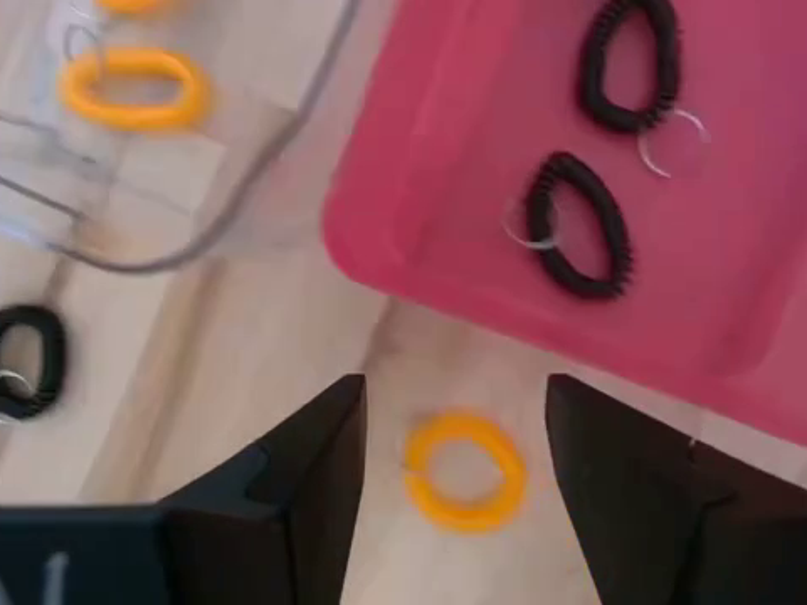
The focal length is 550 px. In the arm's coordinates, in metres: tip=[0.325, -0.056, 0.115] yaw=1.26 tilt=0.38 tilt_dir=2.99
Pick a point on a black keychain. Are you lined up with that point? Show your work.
Black keychain: at (17, 357)
Spot straight below the gripper: (452, 359)
Gap right in the picture ≈ -0.202 m
Gap up in the picture ≈ 0.000 m
Picture right, in the arm's axes = (cos(yaw), sin(yaw)) = (cos(1.26), sin(1.26)) = (0.306, 0.952)
Picture up, in the arm's axes = (-sin(yaw), cos(yaw)) = (-0.952, 0.306)
Move = gap right * picture right + gap up * picture up = -0.202 * (0.306, 0.952) + 0.000 * (-0.952, 0.306) = (-0.062, -0.192) m
Goal = tip + move = (0.325, -0.056) + (-0.062, -0.192) = (0.263, -0.248) m
Distance to move = sqrt((-0.062)^2 + (-0.192)^2) = 0.202 m
Lined up (within 0.02 m)? 0.202 >= 0.02, so no
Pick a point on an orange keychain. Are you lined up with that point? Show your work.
Orange keychain: at (463, 468)
Spot straight below the gripper: (452, 359)
Gap right in the picture ≈ 0.005 m
Gap up in the picture ≈ -0.047 m
Picture right, in the arm's axes = (cos(yaw), sin(yaw)) = (cos(1.26), sin(1.26)) = (0.306, 0.952)
Picture up, in the arm's axes = (-sin(yaw), cos(yaw)) = (-0.952, 0.306)
Move = gap right * picture right + gap up * picture up = 0.005 * (0.306, 0.952) + (-0.047) * (-0.952, 0.306) = (0.046, -0.010) m
Goal = tip + move = (0.325, -0.056) + (0.046, -0.010) = (0.371, -0.066) m
Distance to move = sqrt(0.046^2 + (-0.010)^2) = 0.047 m
Lined up (within 0.02 m)? 0.047 >= 0.02, so no
